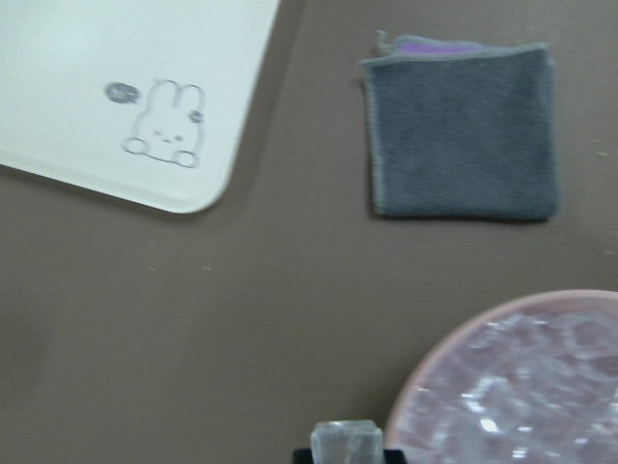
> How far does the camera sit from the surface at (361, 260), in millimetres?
316 mm.
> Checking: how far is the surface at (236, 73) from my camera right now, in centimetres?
34.1 cm.
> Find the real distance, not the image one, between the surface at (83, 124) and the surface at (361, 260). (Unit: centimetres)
23.8 cm.
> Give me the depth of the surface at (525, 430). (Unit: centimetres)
24.5 cm.
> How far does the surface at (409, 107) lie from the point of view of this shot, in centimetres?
31.8 cm.
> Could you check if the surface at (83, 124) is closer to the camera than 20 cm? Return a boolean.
False
